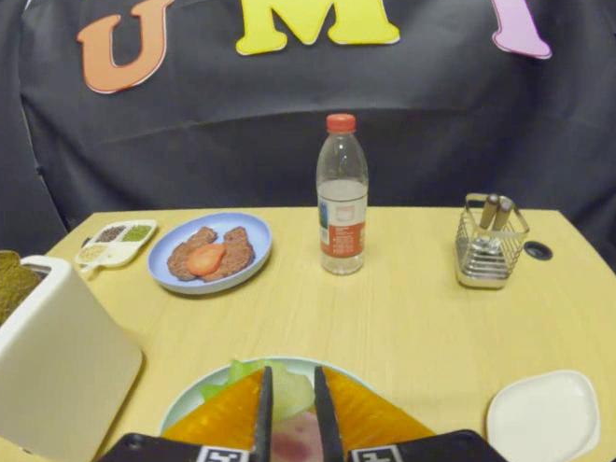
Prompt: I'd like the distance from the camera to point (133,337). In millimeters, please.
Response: Approx. 328 mm

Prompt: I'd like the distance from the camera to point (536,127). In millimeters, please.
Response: Approx. 528 mm

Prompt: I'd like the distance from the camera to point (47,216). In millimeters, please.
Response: Approx. 707 mm

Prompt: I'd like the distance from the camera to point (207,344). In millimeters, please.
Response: Approx. 319 mm

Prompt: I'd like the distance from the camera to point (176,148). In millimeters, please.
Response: Approx. 681 mm

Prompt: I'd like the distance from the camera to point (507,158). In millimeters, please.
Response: Approx. 595 mm

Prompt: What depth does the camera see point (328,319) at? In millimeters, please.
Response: Approx. 345 mm

